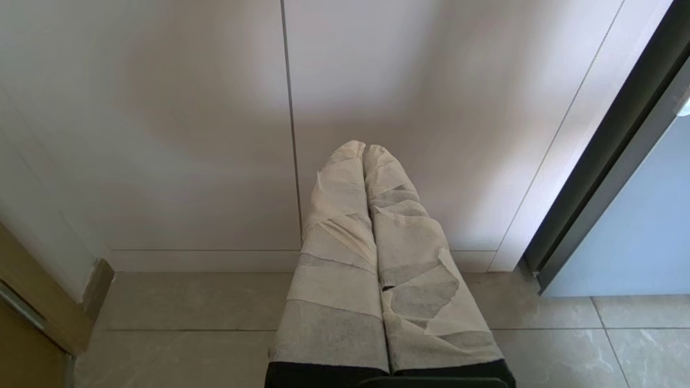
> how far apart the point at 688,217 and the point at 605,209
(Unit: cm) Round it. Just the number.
17
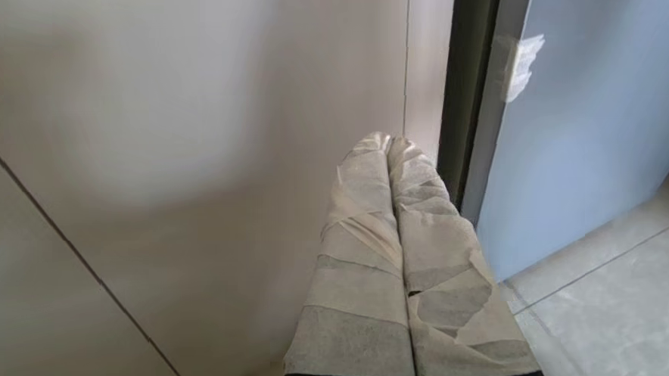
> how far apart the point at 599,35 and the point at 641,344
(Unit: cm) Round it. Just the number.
72
